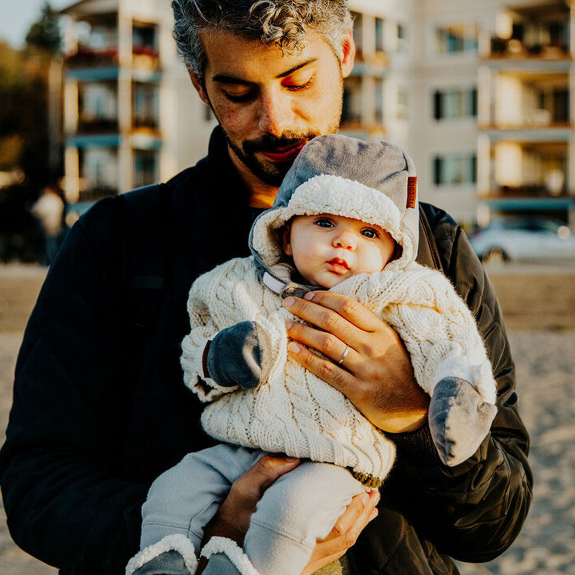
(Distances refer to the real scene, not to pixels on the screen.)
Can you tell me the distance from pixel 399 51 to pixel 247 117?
140ft

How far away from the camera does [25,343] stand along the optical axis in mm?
2140

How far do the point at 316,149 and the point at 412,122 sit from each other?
42.0 metres

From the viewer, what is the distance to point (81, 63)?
4196cm

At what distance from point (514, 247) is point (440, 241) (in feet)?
99.3

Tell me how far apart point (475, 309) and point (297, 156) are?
573 millimetres

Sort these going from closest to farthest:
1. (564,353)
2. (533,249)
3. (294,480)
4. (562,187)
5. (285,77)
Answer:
(294,480)
(285,77)
(564,353)
(533,249)
(562,187)

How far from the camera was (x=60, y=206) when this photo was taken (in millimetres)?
25425

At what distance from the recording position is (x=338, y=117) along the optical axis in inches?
95.3

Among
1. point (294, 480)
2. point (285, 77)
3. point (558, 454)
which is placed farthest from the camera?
point (558, 454)

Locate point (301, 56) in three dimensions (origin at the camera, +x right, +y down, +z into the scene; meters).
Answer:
(0.03, -0.58, 2.23)

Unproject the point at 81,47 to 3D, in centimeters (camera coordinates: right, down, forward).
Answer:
(-999, -1159, 4268)

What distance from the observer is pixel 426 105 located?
4283 cm

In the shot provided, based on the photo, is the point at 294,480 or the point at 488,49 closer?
the point at 294,480

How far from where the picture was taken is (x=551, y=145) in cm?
4269

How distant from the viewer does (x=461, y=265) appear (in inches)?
85.7

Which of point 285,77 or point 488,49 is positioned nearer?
point 285,77

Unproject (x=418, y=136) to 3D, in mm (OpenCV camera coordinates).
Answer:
(6358, -7338, 42819)

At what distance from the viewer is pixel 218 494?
6.41 ft

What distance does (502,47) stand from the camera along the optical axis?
4170 cm

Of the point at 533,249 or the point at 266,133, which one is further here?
the point at 533,249

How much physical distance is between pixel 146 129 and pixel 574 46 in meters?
20.7

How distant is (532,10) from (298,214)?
1733 inches
